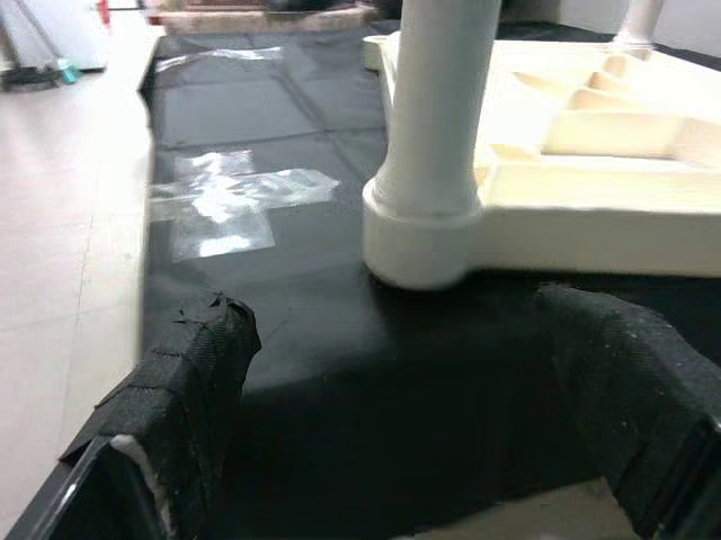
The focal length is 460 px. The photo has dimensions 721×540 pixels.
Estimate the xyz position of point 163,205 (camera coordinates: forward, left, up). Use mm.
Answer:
(297, 132, 41)

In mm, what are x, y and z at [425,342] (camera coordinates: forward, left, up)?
(198, -25, -32)

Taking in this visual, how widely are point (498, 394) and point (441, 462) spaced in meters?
0.041

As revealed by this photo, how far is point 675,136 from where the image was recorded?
1.166 feet

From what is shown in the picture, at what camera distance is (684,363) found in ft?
0.217

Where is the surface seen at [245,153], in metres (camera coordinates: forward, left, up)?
(0.369, 0.099, 0.092)

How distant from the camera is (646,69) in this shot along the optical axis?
433mm

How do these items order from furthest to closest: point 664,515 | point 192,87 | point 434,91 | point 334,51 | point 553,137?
1. point 334,51
2. point 192,87
3. point 553,137
4. point 434,91
5. point 664,515

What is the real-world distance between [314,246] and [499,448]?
141mm

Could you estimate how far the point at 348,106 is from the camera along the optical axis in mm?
475

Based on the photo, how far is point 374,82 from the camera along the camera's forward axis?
0.554 metres

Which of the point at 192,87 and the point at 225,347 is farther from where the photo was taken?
the point at 192,87

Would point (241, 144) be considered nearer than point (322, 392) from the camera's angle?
No

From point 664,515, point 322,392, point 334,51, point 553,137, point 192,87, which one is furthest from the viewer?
point 334,51

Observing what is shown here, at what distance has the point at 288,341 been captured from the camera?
19.7cm

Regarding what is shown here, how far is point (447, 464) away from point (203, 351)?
167 mm

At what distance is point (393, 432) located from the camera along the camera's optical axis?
19.4 centimetres

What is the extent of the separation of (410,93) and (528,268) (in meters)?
0.100

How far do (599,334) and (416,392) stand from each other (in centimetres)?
11.9

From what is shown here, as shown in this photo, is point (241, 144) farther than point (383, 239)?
Yes

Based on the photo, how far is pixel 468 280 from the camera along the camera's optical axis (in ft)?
0.729

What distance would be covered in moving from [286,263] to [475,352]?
109mm

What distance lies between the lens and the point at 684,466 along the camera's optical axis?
2.43 inches
